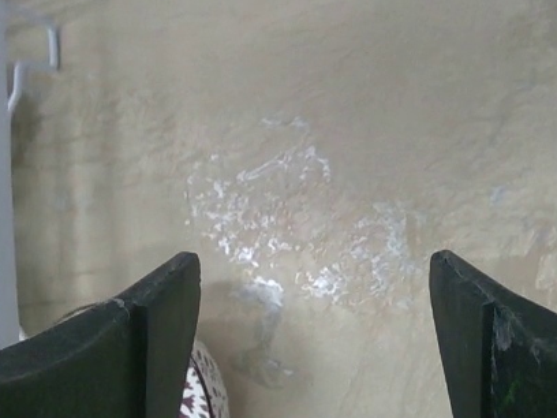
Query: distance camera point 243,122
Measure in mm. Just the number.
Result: 303
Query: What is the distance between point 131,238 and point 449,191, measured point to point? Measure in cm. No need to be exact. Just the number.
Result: 19
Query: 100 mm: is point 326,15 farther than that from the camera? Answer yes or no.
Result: Yes
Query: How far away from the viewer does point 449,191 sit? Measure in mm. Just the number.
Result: 254
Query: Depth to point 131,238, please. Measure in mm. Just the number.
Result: 332
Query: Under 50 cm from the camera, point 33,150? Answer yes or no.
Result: Yes
